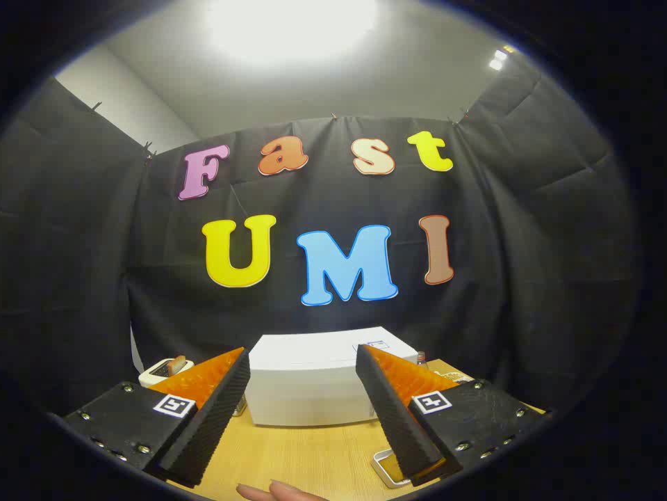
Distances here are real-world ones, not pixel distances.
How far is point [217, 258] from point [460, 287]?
approximately 0.972 m
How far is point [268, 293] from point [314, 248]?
approximately 0.246 m
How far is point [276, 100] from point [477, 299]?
approximately 2.315 m
